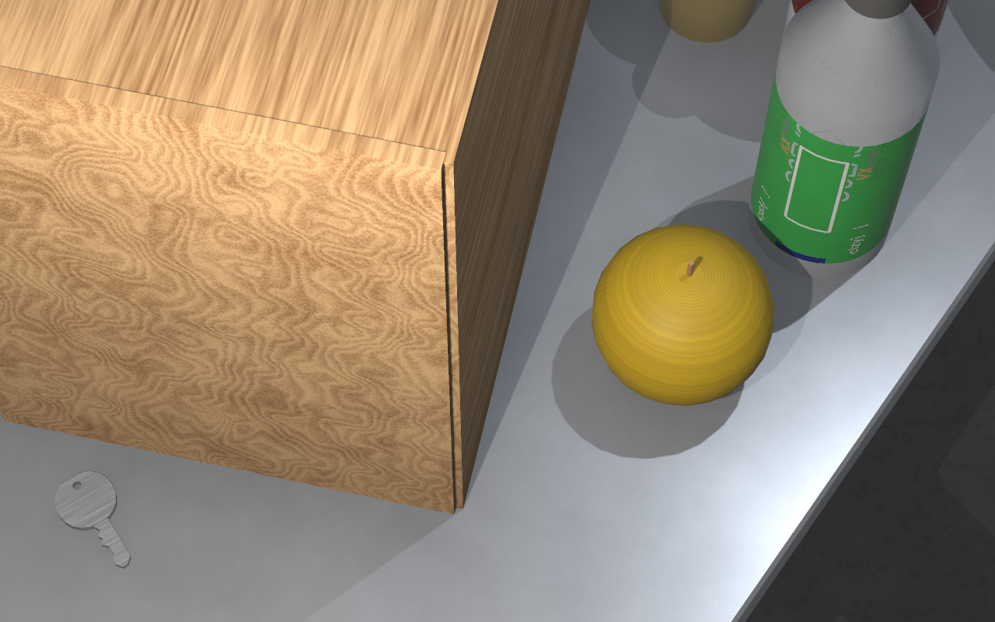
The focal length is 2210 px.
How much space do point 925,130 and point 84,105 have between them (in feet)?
1.644

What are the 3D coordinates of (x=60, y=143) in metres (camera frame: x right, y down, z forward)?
(-0.157, -0.060, 0.791)

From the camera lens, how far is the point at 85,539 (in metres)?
1.008

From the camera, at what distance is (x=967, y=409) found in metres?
1.750

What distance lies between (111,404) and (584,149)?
0.275m

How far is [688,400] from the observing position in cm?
100.4

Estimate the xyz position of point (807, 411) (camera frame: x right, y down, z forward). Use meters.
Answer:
(0.146, 0.047, 1.040)

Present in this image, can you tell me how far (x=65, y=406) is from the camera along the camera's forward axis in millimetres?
1004

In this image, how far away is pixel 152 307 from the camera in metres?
0.893

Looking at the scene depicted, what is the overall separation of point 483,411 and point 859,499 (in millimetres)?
758

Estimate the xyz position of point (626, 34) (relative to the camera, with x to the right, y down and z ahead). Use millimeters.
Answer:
(67, -143, 1141)

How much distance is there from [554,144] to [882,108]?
0.695 ft

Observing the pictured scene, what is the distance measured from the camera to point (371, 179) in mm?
765

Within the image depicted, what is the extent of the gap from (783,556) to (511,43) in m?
0.298

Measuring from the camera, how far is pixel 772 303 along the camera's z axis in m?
1.009

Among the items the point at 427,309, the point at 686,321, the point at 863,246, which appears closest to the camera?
the point at 427,309

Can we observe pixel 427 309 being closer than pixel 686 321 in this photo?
Yes

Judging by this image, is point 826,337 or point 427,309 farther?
point 826,337

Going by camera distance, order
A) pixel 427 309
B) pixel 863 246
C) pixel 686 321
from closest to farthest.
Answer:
pixel 427 309
pixel 686 321
pixel 863 246

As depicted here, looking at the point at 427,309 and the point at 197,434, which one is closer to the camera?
the point at 427,309

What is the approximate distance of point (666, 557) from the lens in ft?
3.298

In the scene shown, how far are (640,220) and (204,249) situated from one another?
0.309m

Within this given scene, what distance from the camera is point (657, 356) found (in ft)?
3.233
